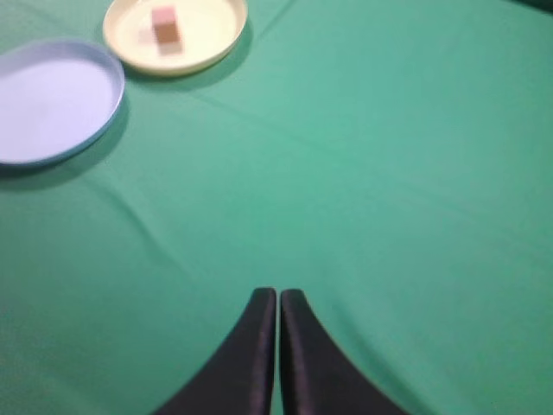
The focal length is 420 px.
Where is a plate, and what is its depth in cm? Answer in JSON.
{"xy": [211, 35], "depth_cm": 57.1}
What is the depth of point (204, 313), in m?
0.38
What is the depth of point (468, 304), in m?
0.40
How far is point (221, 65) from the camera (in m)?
0.56
